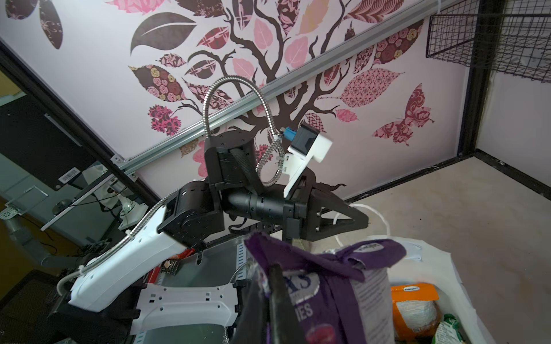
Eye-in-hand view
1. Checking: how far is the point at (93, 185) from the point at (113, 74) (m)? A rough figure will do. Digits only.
0.46
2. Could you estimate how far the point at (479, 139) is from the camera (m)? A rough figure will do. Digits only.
0.61
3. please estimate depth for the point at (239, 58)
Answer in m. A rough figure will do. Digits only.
0.47
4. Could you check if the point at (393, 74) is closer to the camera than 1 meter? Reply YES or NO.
YES
